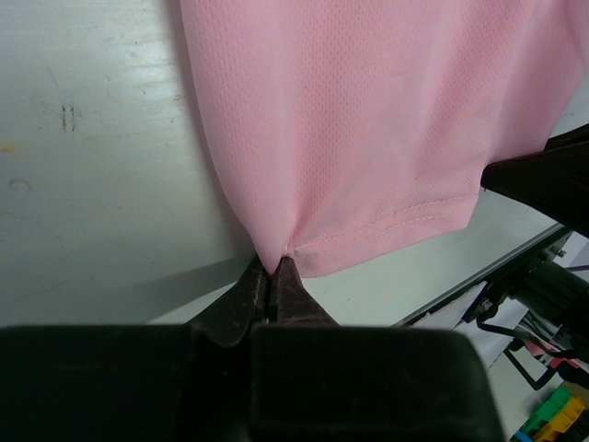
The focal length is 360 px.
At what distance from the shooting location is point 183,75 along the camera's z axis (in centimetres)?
9.2

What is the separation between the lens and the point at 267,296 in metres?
0.109

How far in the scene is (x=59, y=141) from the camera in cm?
8.5

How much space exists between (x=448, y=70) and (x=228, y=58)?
3.90 inches

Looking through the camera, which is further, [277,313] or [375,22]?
[375,22]

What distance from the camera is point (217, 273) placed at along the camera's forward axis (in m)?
0.141

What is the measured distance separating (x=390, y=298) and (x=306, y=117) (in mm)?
178

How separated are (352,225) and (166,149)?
0.092 meters

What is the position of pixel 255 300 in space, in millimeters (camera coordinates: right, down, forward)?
(-9, 20, 97)

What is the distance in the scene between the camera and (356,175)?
146 mm

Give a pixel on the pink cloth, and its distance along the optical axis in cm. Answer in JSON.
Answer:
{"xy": [368, 129], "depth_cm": 13.6}

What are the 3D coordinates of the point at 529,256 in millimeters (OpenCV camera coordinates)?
(276, 36, 407)

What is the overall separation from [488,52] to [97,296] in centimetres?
17.5

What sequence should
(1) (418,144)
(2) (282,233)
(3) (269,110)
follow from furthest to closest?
1. (1) (418,144)
2. (2) (282,233)
3. (3) (269,110)

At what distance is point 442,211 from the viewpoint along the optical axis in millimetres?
194

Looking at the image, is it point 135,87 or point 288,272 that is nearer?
point 135,87

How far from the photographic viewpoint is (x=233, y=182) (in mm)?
116

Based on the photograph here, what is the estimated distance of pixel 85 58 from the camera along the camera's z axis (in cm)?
7.8
